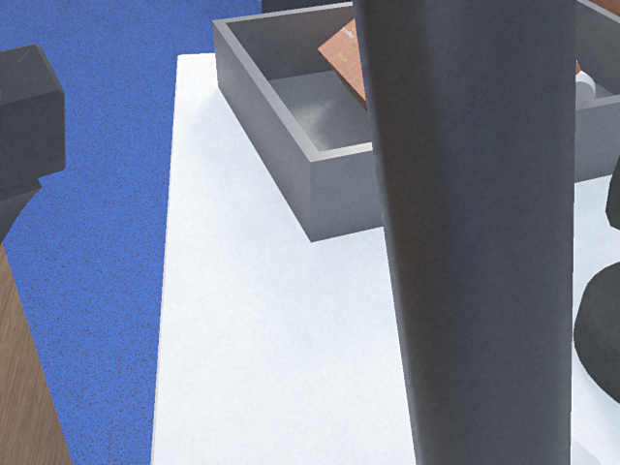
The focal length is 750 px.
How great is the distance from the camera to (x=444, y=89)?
15.6cm

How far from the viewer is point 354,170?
56.8 cm

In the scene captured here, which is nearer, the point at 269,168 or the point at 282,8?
the point at 269,168

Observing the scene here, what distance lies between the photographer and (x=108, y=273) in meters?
2.017

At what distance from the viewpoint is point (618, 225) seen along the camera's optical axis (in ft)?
1.437

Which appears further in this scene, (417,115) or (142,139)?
(142,139)

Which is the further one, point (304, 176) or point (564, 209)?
point (304, 176)

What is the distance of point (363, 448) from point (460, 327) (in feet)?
0.880

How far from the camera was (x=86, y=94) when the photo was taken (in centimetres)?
288.0

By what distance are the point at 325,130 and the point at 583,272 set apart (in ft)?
0.946

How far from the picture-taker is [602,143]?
2.116 ft

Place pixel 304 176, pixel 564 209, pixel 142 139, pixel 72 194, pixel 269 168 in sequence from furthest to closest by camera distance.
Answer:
pixel 142 139 → pixel 72 194 → pixel 269 168 → pixel 304 176 → pixel 564 209

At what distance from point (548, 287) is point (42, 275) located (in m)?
1.990

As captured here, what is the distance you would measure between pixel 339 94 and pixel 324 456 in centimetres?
45.9

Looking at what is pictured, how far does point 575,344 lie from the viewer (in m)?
0.493

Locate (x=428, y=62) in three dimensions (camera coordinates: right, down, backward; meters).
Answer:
(0.025, -0.035, -0.155)

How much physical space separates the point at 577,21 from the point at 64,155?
25.89 inches

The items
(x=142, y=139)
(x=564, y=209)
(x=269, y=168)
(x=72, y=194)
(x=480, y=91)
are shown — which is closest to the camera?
(x=480, y=91)

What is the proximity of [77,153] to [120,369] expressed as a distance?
1.041 metres

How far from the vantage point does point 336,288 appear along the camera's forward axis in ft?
1.806

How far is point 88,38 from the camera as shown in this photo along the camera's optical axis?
10.913 feet

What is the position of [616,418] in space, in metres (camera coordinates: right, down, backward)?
(0.186, 0.113, -0.453)

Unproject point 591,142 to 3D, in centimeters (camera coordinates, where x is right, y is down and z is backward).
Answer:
(24.1, -7.7, -64.0)
